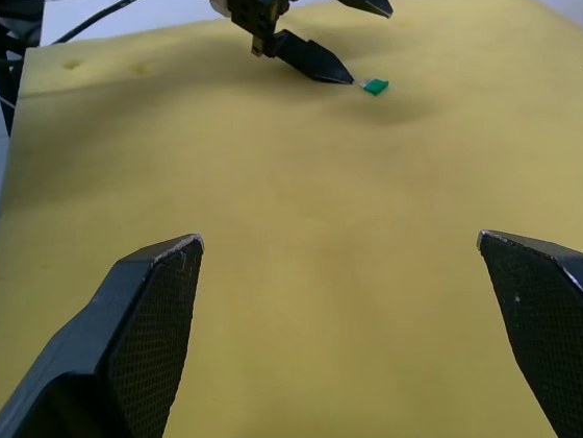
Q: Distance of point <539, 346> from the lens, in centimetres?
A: roughly 7.7 cm
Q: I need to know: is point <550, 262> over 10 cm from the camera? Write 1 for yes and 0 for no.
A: 0
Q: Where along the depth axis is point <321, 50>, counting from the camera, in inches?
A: roughly 13.2 in
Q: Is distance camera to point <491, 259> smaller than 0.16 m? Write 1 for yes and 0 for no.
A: 1
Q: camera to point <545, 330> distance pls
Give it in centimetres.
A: roughly 7.5 cm
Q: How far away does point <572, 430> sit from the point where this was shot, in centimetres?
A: roughly 6.8 cm
